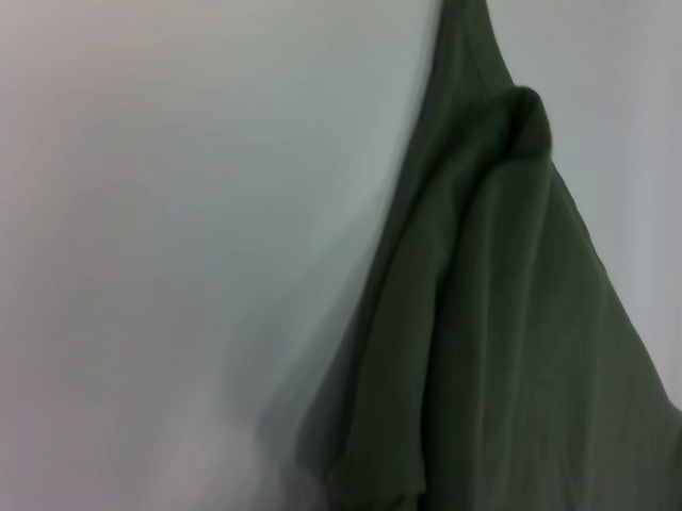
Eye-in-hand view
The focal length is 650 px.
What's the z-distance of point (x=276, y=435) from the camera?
~16.8 centimetres
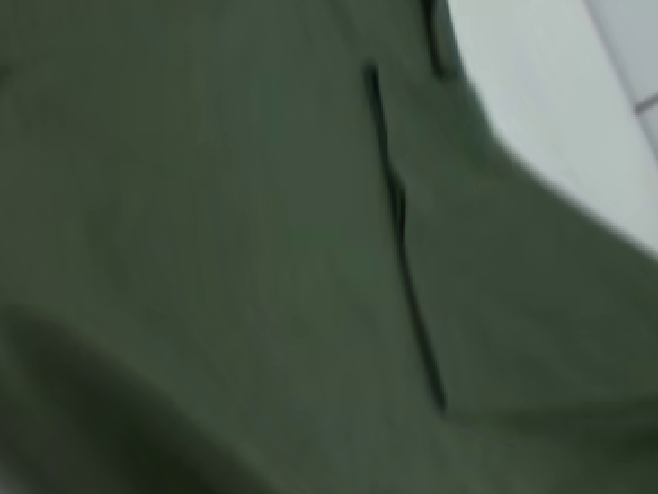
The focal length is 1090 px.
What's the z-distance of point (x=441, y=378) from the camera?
~46.4 centimetres
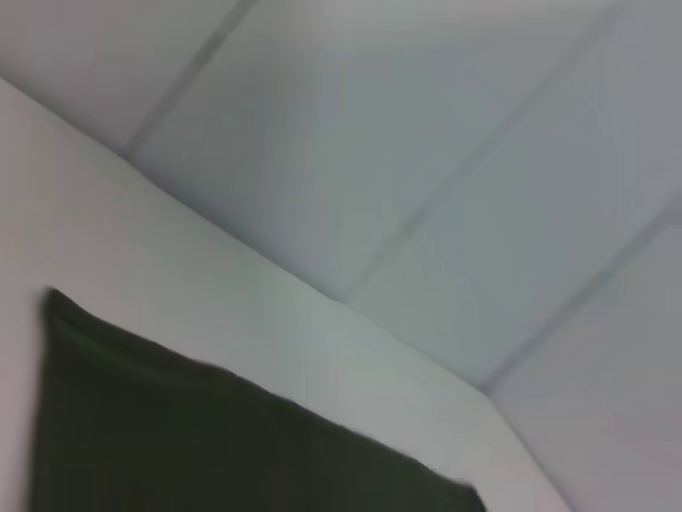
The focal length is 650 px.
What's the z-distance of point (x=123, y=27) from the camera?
~73.9 centimetres
